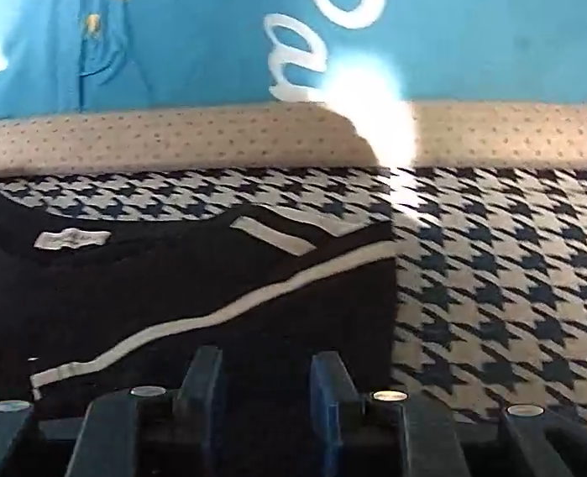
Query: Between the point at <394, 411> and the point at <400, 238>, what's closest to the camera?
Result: Pretty sure it's the point at <394, 411>.
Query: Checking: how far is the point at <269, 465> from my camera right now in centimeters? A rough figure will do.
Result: About 20 centimetres from the camera.
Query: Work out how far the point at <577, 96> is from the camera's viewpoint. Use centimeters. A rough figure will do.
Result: 35 centimetres from the camera.
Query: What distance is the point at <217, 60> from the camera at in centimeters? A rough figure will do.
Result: Close to 37 centimetres.
